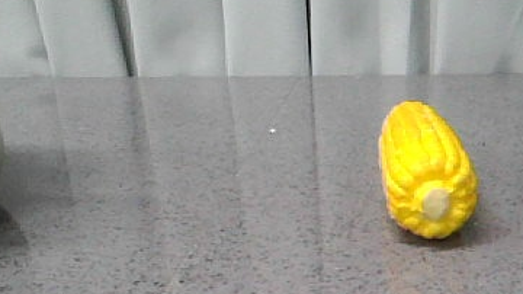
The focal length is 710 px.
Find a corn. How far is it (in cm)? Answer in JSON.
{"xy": [427, 169], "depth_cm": 35.7}
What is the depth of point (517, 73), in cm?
74.4
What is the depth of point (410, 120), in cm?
42.9
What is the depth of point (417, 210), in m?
0.361
